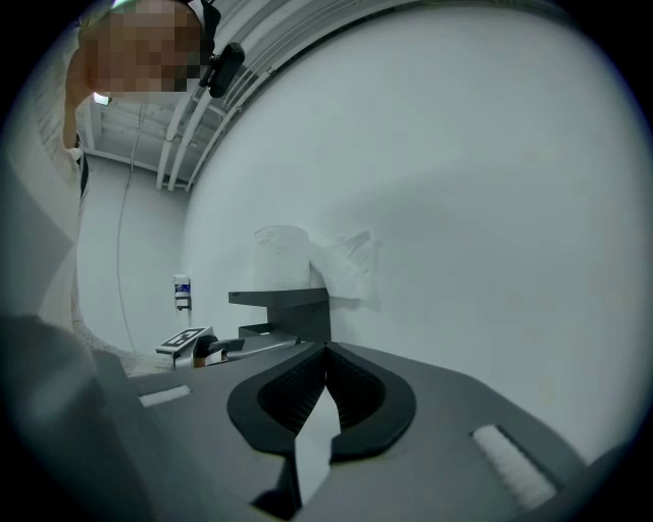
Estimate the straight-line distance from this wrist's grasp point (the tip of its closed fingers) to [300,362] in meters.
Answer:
0.032

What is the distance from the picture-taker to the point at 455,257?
14.9cm

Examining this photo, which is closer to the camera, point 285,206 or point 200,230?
point 285,206

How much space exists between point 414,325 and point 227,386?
0.642 ft

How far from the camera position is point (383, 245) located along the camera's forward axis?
0.661ft

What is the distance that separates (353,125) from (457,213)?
24.9cm

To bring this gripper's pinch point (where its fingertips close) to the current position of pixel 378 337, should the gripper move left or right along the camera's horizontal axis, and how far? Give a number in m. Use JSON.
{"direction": "right", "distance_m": 0.077}

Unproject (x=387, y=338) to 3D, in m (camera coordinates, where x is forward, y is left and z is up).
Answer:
(0.185, -0.081, -0.103)

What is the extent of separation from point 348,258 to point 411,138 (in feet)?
0.702

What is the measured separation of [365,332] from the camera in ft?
0.667

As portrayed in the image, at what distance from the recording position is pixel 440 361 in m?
0.143

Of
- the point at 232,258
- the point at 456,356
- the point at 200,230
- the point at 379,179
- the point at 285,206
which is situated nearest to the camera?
the point at 456,356

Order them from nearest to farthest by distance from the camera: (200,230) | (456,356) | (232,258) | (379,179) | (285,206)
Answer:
1. (456,356)
2. (379,179)
3. (285,206)
4. (232,258)
5. (200,230)

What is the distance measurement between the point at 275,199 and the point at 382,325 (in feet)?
1.121

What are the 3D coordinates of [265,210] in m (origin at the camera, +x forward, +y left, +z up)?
(0.363, 0.154, 0.130)

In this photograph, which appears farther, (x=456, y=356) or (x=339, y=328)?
(x=339, y=328)

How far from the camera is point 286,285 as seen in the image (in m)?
0.202

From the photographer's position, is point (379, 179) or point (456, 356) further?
point (379, 179)

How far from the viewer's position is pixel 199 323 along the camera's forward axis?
0.674 metres

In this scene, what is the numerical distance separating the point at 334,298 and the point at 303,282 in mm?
55

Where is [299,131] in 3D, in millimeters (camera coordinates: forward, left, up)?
(332, 72, 346)

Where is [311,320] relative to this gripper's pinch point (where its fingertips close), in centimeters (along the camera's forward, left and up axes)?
(14.9, 1.9, -4.9)

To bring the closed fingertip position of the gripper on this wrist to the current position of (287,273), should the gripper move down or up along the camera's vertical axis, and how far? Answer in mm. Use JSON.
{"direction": "up", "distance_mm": 37}

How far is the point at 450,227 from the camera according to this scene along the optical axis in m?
0.154

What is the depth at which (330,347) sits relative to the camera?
0.095m

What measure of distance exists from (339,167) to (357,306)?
238mm

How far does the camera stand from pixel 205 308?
60.8cm
